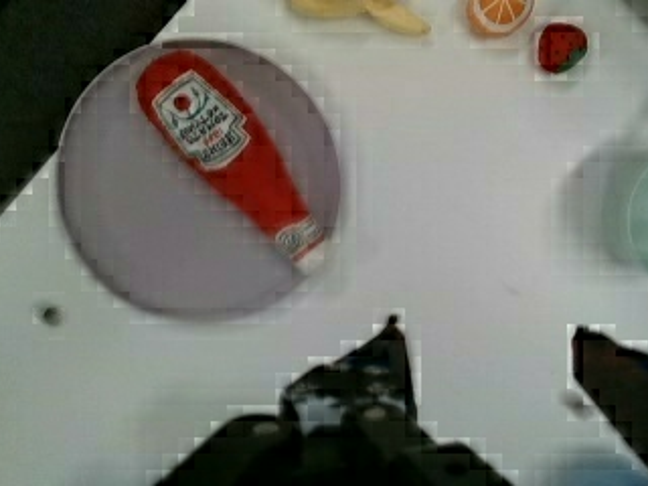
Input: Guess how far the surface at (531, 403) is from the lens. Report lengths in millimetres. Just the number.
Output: 567
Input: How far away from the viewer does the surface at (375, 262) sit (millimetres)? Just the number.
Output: 578
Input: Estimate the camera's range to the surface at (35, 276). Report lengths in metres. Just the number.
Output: 0.593
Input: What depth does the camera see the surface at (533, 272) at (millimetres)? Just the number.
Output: 570
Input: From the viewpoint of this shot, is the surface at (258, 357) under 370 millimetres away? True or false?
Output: false
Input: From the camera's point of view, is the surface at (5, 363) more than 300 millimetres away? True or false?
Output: true
